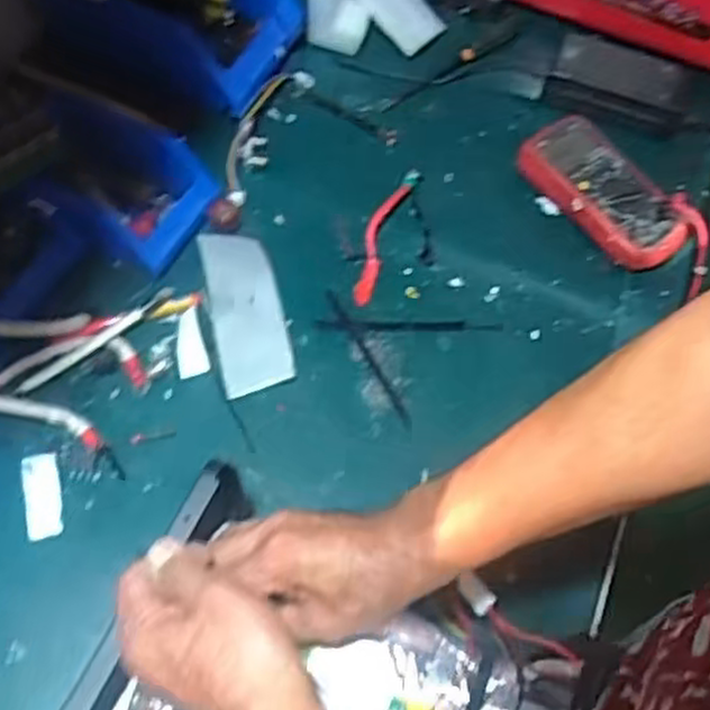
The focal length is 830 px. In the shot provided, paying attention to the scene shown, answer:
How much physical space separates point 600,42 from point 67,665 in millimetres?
840

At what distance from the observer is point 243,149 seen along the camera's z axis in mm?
846

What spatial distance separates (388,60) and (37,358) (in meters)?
0.510

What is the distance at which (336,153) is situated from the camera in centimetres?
88.4

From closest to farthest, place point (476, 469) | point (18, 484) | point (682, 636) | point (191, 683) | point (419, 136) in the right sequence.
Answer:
point (682, 636) → point (191, 683) → point (476, 469) → point (18, 484) → point (419, 136)

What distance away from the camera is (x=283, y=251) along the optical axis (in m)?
0.822

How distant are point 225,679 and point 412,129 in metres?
0.658

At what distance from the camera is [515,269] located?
827 mm

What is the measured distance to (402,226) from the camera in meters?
0.834

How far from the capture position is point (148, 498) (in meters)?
0.696

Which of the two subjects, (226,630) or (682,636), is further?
(226,630)

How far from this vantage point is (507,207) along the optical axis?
0.876 metres

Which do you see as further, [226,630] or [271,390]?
[271,390]

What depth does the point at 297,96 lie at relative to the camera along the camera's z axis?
0.898 m

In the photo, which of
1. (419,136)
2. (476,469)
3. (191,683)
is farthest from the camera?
(419,136)

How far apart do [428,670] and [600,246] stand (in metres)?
0.460

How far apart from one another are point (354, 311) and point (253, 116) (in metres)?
0.241

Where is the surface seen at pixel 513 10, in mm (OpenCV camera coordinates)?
(189, -413, 983)

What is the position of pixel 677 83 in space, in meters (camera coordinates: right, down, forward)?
(0.350, -0.296, 0.904)

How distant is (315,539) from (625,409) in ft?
0.637

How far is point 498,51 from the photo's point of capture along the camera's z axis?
0.962 m

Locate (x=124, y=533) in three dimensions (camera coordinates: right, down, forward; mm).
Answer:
(-190, 145, 685)
